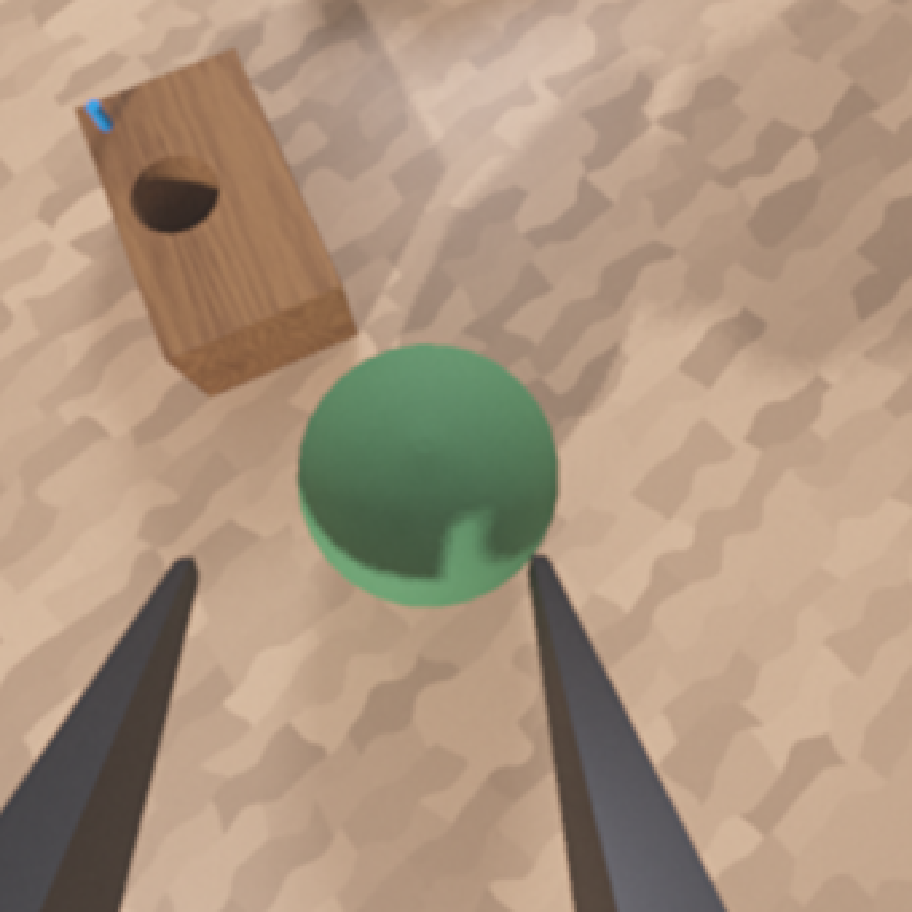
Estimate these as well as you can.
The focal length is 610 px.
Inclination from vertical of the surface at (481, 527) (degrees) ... 53
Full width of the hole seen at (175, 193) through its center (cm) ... 3
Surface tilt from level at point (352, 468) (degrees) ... 29
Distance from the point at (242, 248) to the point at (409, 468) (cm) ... 9
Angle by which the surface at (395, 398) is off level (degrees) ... 23
